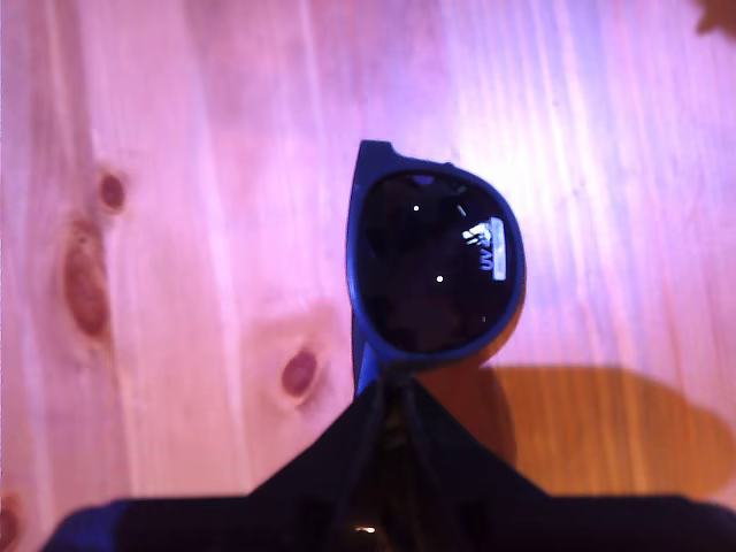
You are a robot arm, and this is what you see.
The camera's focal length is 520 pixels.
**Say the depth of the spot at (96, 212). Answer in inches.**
About 8.0 in.

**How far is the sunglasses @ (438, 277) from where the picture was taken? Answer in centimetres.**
About 14.0 cm.

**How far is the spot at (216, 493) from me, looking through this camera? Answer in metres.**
About 0.187 m.

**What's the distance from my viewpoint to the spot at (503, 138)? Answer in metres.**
About 0.160 m.

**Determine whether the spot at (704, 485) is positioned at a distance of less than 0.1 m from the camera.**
No.

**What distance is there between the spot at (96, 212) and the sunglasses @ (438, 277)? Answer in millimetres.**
About 143 mm.

